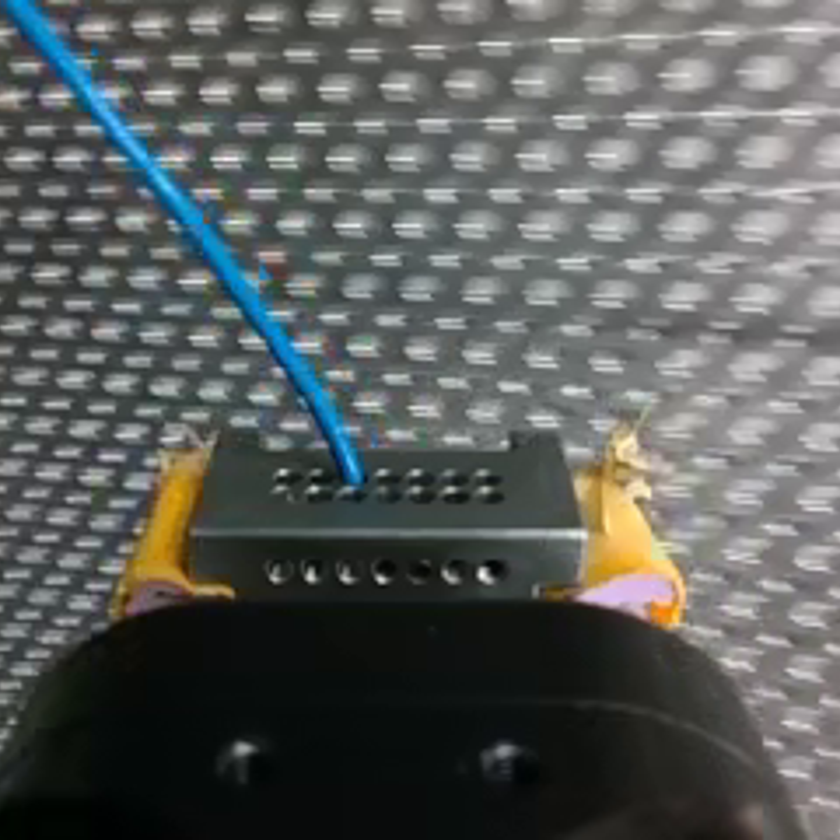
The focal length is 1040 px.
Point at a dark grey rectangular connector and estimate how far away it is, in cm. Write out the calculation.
Location: (460, 526)
Edges: (194, 518), (579, 518)
Span in pixels = 579 - 194 = 385 px
True span ~ 4.3 cm
Depth = focal length * true span / span in pixels = 1040 * 4.3 / 385 = 11.6 cm
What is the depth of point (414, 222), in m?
0.325
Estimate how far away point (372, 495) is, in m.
0.120
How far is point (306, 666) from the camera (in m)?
0.080
